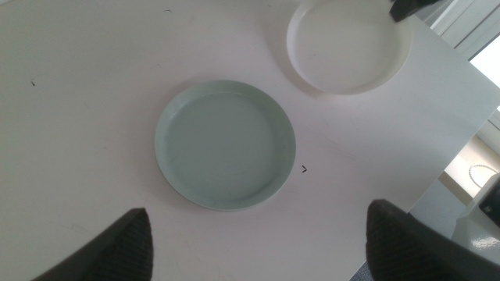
I need to center on the mint green bowl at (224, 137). Shift left or right? Answer: Left!
Along the approach direction, how far must the gripper still advance to reach the mint green bowl? Answer: 36.5 centimetres in the pointing direction.
